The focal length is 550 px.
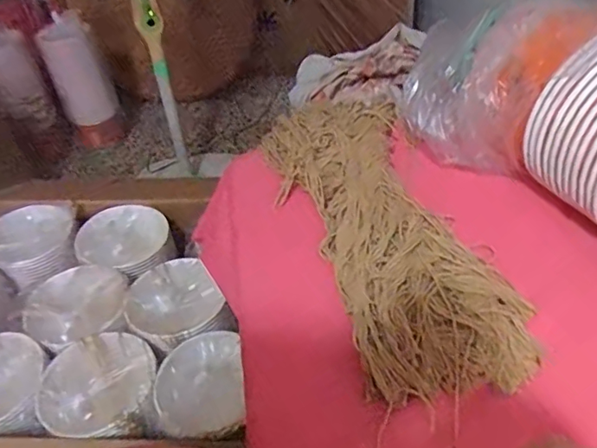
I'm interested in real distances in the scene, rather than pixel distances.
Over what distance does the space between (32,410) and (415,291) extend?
0.62 metres

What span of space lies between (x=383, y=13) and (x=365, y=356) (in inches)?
43.00

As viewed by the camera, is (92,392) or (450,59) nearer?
(450,59)

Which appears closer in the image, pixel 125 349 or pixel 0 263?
pixel 125 349

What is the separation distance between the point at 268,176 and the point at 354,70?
67.4 centimetres

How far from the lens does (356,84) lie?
47.66 inches

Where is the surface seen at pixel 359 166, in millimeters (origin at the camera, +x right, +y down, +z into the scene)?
(58, -55, 523)

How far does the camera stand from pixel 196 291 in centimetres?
92.6

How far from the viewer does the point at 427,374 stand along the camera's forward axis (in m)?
0.39

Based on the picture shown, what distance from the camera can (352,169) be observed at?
520mm

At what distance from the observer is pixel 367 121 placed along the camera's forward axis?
0.61 meters

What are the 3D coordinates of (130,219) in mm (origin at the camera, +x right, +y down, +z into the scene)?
(-332, -9, 1084)

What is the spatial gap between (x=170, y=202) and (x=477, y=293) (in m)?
0.81

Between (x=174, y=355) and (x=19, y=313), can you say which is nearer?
(x=174, y=355)

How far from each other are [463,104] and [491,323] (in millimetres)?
218

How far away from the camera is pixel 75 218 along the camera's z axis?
1.09m

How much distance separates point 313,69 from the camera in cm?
127.3

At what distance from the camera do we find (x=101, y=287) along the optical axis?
36.98 inches

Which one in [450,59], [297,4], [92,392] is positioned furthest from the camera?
[297,4]

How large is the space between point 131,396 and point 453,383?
0.54m

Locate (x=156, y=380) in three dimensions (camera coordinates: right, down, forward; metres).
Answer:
(-0.203, 0.223, 0.783)

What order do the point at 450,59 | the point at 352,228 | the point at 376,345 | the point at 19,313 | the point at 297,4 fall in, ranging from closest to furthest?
1. the point at 376,345
2. the point at 352,228
3. the point at 450,59
4. the point at 19,313
5. the point at 297,4

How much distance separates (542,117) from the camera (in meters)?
0.47
